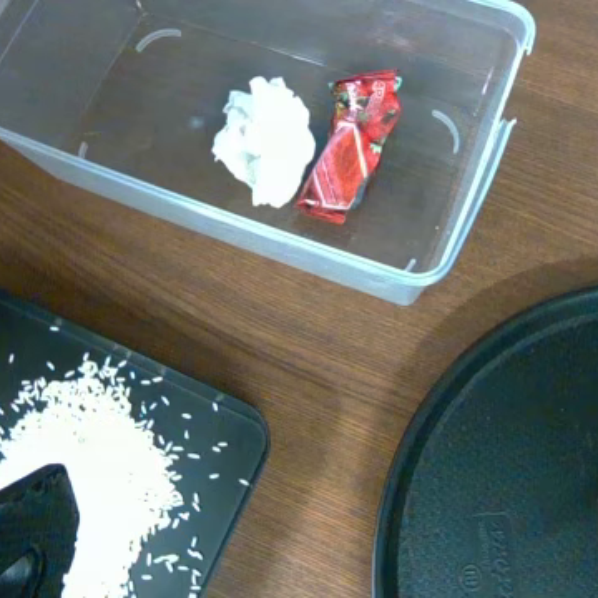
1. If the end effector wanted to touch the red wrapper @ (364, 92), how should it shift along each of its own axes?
right: 1.7 centimeters, up: 3.6 centimeters and forward: 34.5 centimeters
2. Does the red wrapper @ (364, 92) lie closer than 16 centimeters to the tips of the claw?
no
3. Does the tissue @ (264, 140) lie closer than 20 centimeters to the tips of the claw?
no
